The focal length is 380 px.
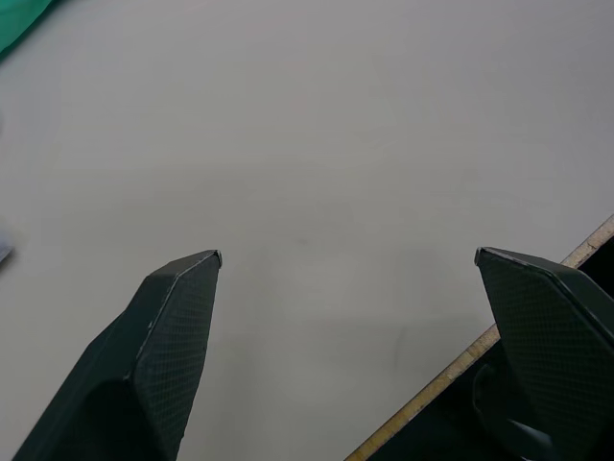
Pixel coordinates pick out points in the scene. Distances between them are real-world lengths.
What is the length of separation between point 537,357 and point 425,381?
0.138 feet

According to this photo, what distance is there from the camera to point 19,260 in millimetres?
164

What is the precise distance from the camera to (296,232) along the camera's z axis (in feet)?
0.453

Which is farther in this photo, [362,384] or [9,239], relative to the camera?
[9,239]

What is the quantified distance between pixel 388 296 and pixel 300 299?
1.10 inches

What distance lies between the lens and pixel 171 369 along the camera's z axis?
6.5cm

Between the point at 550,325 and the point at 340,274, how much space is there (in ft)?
0.217

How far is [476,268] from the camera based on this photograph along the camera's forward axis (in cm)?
11.5

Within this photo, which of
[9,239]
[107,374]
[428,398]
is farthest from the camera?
[9,239]

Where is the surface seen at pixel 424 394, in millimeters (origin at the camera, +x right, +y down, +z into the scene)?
(34, 48, 109)

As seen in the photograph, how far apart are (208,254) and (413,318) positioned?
63 millimetres

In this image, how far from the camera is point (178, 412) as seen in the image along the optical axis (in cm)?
6.8

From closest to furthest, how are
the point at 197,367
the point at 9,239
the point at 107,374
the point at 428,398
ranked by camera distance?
the point at 107,374 < the point at 197,367 < the point at 428,398 < the point at 9,239

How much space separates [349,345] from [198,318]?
0.052 meters

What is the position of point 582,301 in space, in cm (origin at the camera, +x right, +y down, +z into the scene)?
(4.8, 1.2, 6.5)

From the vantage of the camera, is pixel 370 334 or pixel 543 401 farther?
pixel 370 334

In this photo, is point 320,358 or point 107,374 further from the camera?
point 320,358

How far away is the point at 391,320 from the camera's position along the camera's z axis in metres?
0.116

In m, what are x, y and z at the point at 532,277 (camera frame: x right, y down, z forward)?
(0.045, 0.009, 0.074)

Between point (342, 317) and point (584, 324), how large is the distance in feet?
0.223

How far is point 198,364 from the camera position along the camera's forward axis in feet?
0.259

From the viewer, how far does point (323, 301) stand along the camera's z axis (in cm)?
12.2

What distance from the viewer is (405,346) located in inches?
4.40
